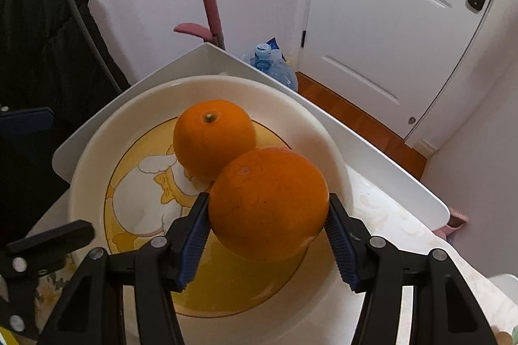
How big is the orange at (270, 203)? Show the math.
Actual size ≈ 5.5 cm
Opposite edges: (209, 200), (328, 206)
Size in the image = sqrt((328 - 209)^2 + (206 - 200)^2) = 119 px
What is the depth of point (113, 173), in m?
0.154
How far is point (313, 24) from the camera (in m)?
1.030
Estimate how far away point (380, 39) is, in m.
0.835
